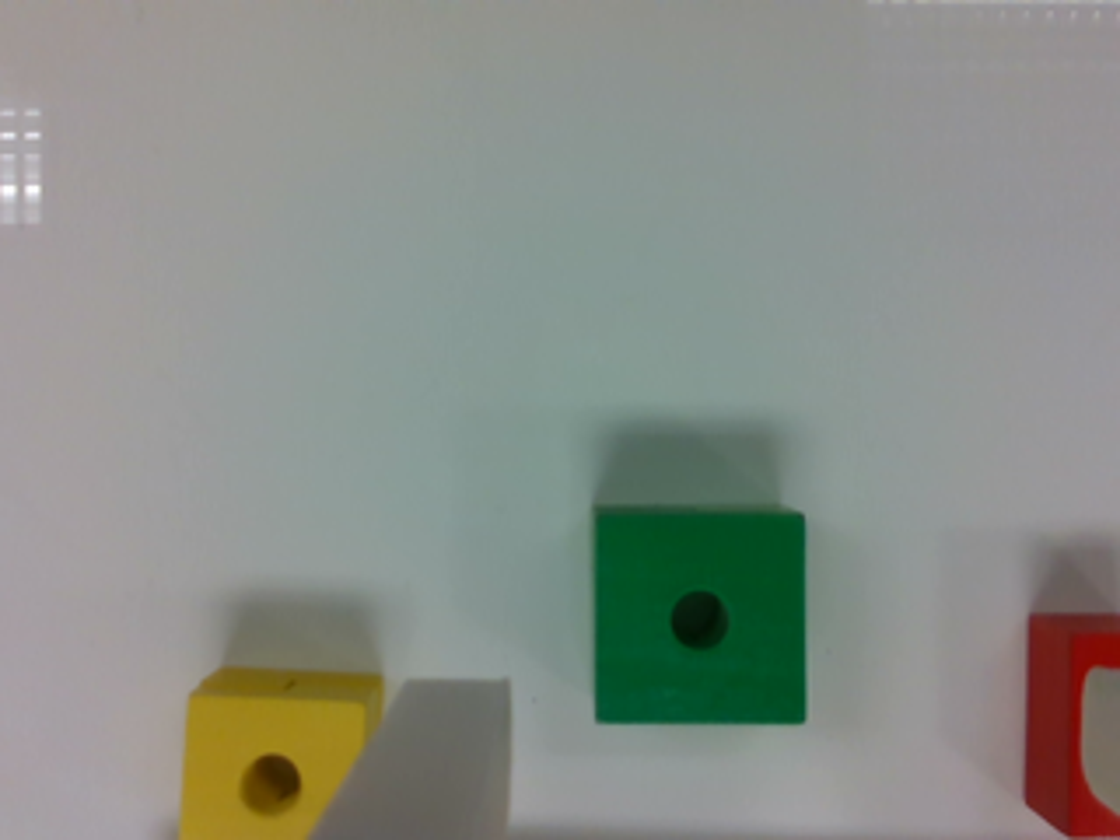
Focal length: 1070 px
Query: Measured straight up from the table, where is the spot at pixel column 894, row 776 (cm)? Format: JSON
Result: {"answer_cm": 0.0}
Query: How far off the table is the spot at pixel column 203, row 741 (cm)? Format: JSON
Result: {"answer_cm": 2.7}
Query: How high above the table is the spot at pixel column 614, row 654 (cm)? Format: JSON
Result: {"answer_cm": 2.8}
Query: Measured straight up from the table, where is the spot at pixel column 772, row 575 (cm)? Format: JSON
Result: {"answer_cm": 2.8}
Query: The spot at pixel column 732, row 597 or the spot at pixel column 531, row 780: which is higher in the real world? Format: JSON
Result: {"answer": "spot at pixel column 732, row 597"}
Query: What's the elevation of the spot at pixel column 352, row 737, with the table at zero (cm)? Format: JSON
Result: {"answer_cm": 2.7}
